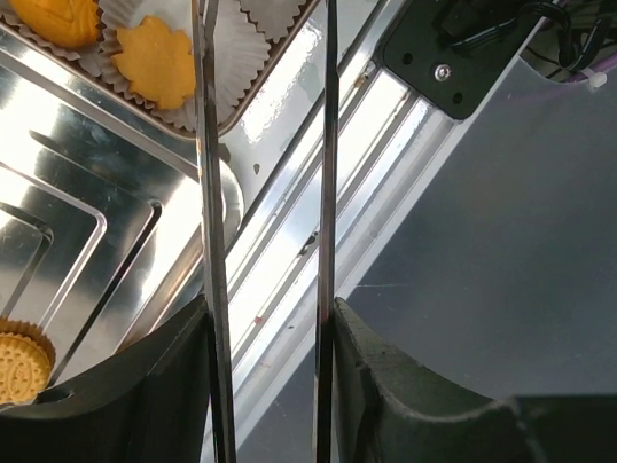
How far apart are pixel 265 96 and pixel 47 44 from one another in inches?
4.19

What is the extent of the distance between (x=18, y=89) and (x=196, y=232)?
0.12m

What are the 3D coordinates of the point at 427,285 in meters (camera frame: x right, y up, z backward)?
(0.083, -0.038, -0.316)

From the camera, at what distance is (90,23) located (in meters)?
0.19

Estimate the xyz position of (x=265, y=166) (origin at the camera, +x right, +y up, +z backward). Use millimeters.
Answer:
(-25, 38, -261)

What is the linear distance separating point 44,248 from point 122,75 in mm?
116

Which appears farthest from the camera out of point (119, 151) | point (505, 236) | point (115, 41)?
point (505, 236)

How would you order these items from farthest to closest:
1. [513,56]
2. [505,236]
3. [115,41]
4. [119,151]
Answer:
[505,236] → [513,56] → [119,151] → [115,41]

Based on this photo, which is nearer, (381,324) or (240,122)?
(240,122)

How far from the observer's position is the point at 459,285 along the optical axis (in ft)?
1.06

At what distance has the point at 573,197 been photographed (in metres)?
0.32

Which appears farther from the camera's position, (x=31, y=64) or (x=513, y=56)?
(x=513, y=56)

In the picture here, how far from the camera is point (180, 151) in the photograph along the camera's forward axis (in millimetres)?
242

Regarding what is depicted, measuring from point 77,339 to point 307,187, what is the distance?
174 mm

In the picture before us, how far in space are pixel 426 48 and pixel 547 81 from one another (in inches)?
3.51

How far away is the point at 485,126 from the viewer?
11.05 inches

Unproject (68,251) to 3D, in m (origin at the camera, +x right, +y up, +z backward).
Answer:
(-0.139, -0.012, -0.253)

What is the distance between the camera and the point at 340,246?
29.1 cm

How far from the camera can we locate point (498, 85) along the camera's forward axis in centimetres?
27.2

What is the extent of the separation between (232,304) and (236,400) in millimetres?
80

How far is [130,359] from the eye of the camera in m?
0.09

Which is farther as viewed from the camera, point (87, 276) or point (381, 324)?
point (381, 324)

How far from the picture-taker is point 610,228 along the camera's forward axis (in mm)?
334
